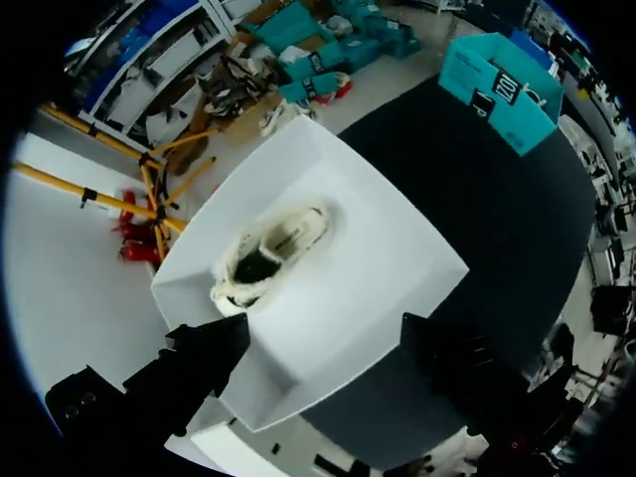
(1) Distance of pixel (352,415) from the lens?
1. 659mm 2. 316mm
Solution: 2
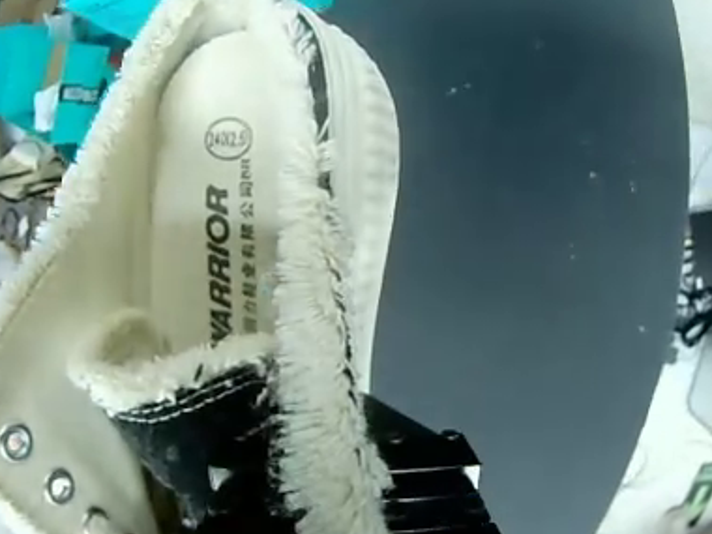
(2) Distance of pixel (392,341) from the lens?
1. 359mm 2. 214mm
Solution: 1
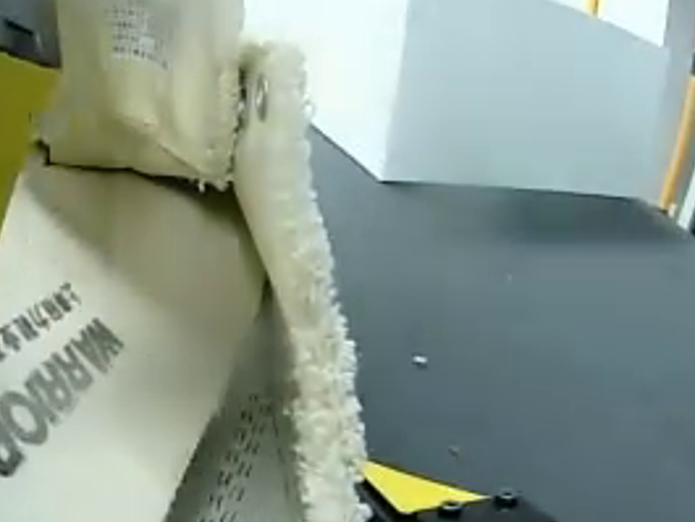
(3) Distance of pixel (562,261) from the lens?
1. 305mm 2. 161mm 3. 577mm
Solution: 1
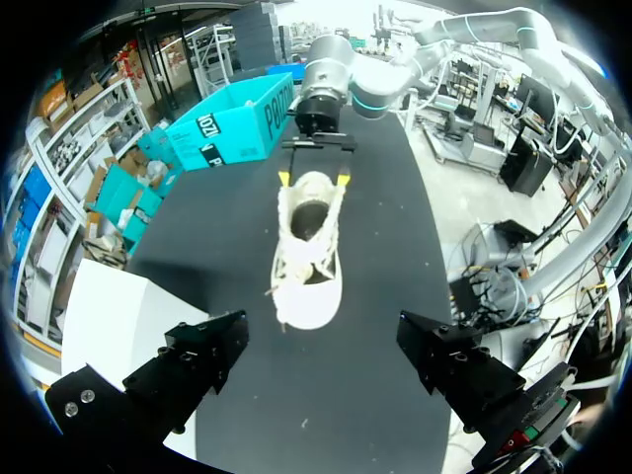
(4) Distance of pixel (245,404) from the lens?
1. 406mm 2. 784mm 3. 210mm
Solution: 3
